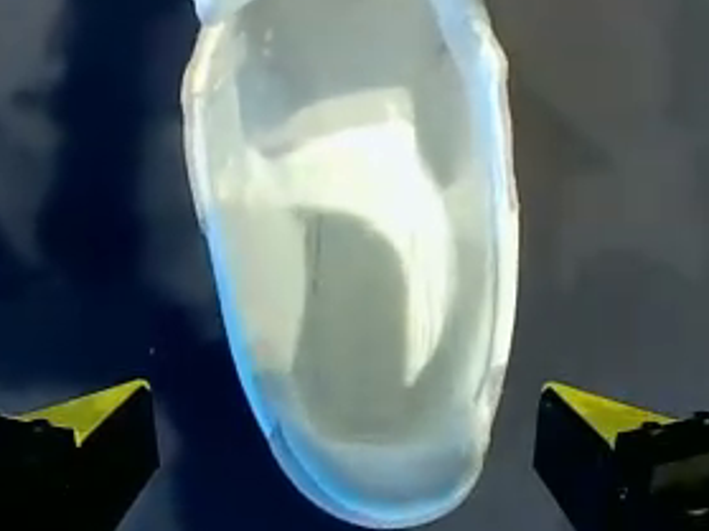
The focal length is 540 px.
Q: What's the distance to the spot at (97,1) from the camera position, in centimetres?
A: 21.4 cm
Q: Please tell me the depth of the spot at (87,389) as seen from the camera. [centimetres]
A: 22.6 cm
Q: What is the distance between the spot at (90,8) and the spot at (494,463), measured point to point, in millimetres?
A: 293 mm
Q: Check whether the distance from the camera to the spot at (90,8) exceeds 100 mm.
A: yep
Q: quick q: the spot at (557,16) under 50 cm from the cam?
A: yep
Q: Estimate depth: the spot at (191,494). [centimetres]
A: 23.2 cm
